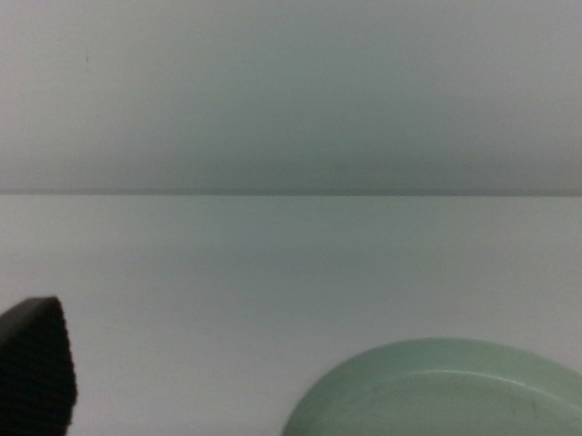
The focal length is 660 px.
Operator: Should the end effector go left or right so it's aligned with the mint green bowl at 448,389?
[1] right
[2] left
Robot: [1] right
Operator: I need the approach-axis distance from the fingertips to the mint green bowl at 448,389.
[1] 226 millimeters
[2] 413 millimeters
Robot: [1] 226 millimeters
